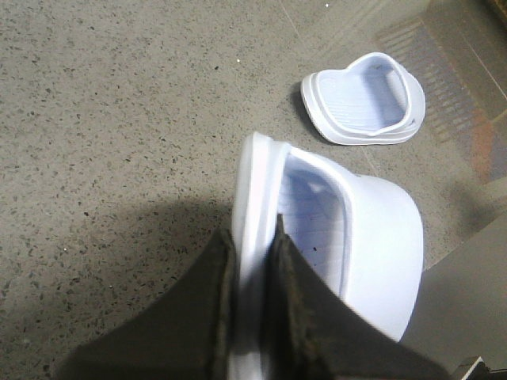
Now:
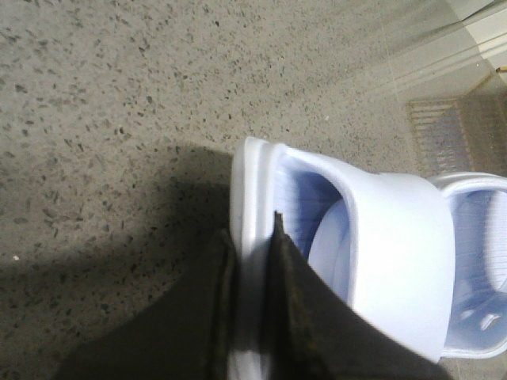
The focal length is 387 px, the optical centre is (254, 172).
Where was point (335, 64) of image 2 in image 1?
[218, 25]
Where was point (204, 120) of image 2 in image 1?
[96, 93]
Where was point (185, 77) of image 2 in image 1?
[73, 69]
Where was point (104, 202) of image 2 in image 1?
[31, 154]
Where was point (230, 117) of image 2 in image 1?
[119, 86]
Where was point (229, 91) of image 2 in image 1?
[113, 70]
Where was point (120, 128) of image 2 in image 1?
[31, 111]
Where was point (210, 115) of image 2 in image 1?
[100, 89]
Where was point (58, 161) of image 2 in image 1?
out of view
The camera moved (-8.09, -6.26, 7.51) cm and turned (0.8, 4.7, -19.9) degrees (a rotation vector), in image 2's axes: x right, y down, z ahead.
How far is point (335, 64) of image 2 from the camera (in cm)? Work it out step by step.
Same point in image 1: (218, 25)
Lens distortion: small
Corrected for the turn = (218, 25) rotated by (-0.8, -4.7, 19.9) degrees = (238, 21)
Parallax in x = 238 - 335 = -97 px
Pixels from centre = 238 - 254 = -16 px
Depth = (focal length * move right - pixels from centre * move ahead) / parallax = (387 * (-8.09) - (-16) * 7.51) / (-97) = (-3130.83 - (-120.16)) / (-97) = -3010.67 / (-97) = 31.0 cm
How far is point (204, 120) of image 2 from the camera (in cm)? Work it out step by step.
Same point in image 1: (96, 93)
Lens distortion: small
Corrected for the turn = (96, 93) rotated by (-0.8, -4.7, 19.9) degrees = (96, 40)
Parallax in x = 96 - 204 = -108 px
Pixels from centre = 96 - 254 = -158 px
Depth = (focal length * move right - pixels from centre * move ahead) / parallax = (387 * (-8.09) - (-158) * 7.51) / (-108) = (-3130.83 - (-1186.58)) / (-108) = -1944.25 / (-108) = 18.0 cm
